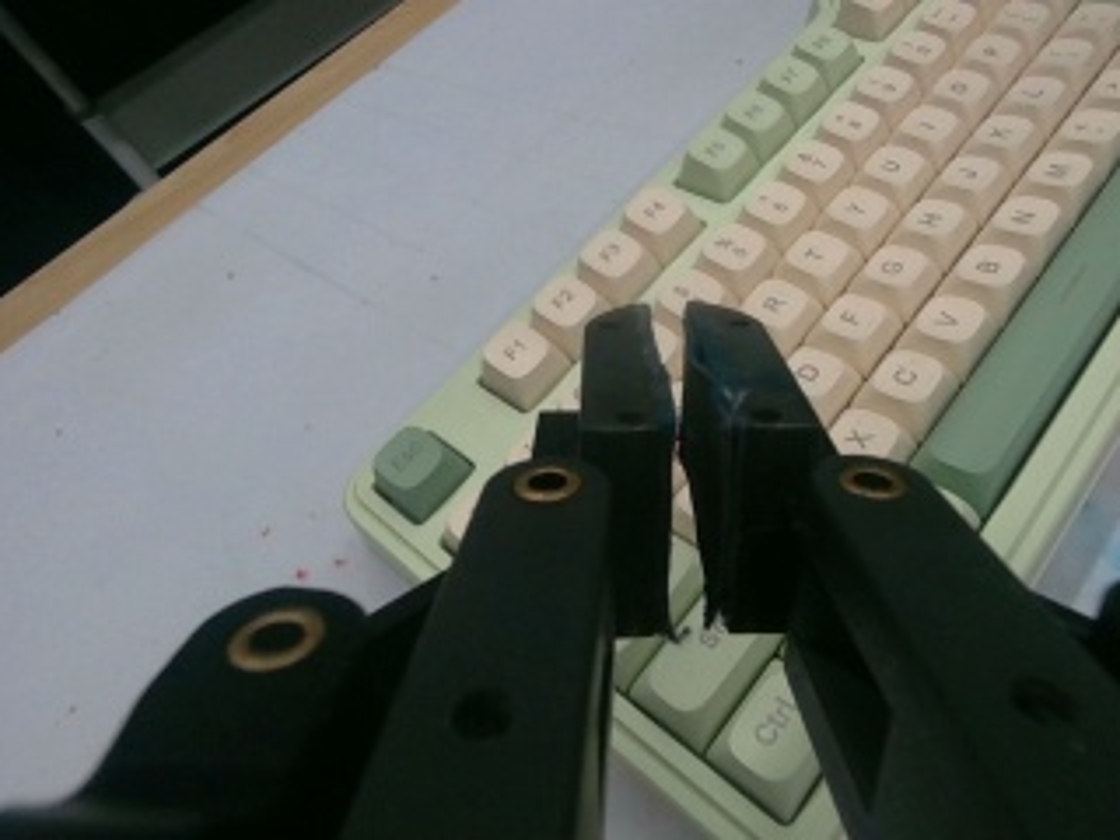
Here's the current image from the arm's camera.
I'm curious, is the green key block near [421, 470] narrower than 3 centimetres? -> yes
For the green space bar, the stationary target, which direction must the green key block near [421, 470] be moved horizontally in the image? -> right
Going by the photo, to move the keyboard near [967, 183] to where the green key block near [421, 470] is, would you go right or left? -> left
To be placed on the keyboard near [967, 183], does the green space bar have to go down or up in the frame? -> up
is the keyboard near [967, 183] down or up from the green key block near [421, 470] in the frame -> up
